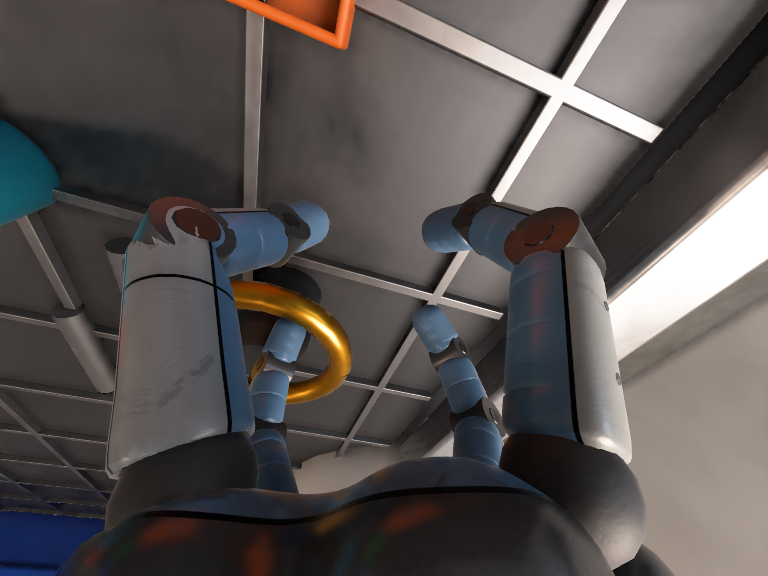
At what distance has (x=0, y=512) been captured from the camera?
2.227ft

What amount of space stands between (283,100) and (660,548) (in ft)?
7.500

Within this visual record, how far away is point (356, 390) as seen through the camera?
319 mm

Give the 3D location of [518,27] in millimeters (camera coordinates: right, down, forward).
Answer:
(60, -117, 124)

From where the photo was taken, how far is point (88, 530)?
2.303 feet

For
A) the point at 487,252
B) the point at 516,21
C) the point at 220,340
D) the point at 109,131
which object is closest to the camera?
the point at 220,340

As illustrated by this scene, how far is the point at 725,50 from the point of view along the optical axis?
0.128 m

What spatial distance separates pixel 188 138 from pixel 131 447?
0.572 ft

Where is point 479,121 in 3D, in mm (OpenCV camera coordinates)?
(51, -89, 147)

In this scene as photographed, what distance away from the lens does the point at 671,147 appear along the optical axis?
172mm

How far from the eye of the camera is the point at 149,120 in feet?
0.490

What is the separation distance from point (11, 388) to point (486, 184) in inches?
20.97

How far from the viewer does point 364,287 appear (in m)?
0.221

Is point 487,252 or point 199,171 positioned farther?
point 199,171

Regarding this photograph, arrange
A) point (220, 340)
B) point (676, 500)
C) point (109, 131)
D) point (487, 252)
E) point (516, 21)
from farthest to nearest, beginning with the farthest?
point (676, 500) > point (109, 131) > point (516, 21) > point (487, 252) > point (220, 340)

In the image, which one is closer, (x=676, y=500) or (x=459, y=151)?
(x=459, y=151)

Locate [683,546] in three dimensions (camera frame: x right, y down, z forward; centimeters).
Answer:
(137.6, 118.8, 126.9)

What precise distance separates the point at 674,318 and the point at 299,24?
0.847 ft

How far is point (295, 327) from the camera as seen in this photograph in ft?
0.493

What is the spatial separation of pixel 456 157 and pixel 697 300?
167 millimetres

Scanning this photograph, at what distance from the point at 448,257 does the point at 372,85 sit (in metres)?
0.114

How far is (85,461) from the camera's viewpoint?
479 mm

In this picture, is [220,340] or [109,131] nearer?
[220,340]
